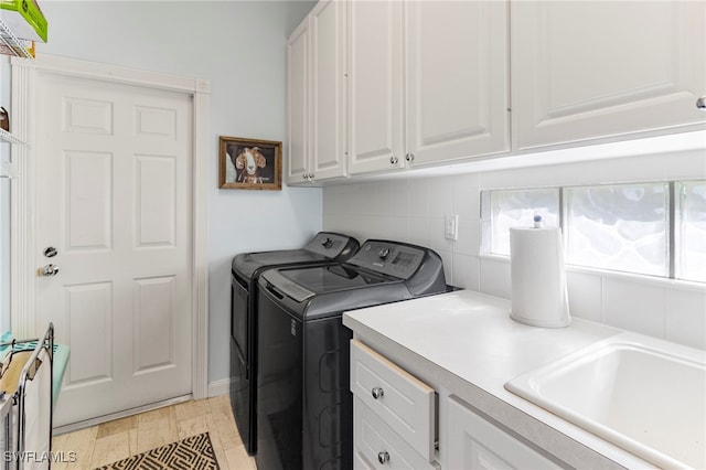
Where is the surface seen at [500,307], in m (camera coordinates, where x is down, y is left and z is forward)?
(0.27, -0.54, 1.28)

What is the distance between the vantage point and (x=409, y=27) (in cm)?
130

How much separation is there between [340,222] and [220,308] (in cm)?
99

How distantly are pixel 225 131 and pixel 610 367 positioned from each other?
229 centimetres

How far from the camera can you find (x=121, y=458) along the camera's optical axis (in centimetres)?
175

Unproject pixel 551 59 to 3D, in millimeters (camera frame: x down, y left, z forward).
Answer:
(-437, -491, 861)

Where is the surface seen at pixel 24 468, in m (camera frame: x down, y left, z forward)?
(0.55, 0.77, 0.81)

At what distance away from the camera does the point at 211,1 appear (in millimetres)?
2207

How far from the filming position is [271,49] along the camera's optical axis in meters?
2.41

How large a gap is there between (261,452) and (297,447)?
457mm

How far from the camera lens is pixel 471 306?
1298mm

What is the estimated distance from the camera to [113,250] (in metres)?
2.06

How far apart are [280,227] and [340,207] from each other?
1.50 ft

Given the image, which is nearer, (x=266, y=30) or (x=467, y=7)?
(x=467, y=7)

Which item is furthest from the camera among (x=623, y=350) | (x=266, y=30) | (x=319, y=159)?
(x=266, y=30)

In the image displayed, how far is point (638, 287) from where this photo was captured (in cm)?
102

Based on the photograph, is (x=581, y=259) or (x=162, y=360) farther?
(x=162, y=360)

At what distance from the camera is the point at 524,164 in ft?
4.03

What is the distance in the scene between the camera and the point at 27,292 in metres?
1.83

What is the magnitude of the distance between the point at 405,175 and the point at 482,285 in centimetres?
60

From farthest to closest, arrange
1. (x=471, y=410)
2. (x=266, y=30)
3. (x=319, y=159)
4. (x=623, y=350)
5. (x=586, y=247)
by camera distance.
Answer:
(x=266, y=30), (x=319, y=159), (x=586, y=247), (x=623, y=350), (x=471, y=410)

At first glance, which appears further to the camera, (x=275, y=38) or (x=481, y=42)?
(x=275, y=38)

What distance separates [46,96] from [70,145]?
10.5 inches
